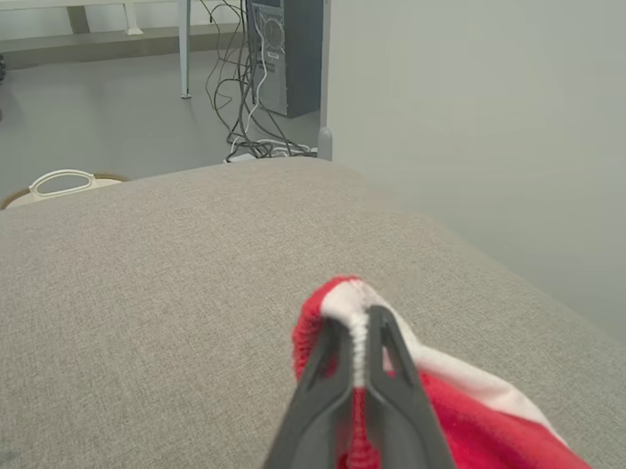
What's the difference between how far the spot at pixel (18, 93) is and how far the spot at pixel (571, 325) is from the camera, in inches? -> 56.1
Depth estimate for the spot at pixel (349, 359), please. Answer in inches. -> 3.2
Tell me which of the spot at pixel (399, 60) and the spot at pixel (363, 313) sits nearer to the lens. -> spot at pixel (363, 313)
Is the spot at pixel (171, 389) more distant from the camera than 6 in? Write 1 for yes and 0 for no. -> 1
Can you tell how far the spot at pixel (232, 428) is from the camera, in inches? -> 8.8
